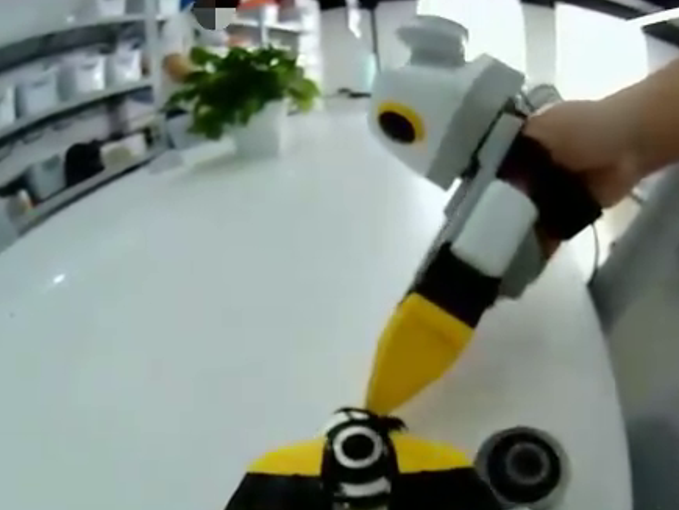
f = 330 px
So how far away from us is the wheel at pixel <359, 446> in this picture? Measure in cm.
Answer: 11.4 cm.
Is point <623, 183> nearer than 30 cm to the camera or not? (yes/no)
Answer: Yes.
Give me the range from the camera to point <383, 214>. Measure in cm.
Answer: 36.1 cm.
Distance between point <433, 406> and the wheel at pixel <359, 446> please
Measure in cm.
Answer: 5.1 cm.
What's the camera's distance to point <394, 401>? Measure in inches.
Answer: 4.3 in.
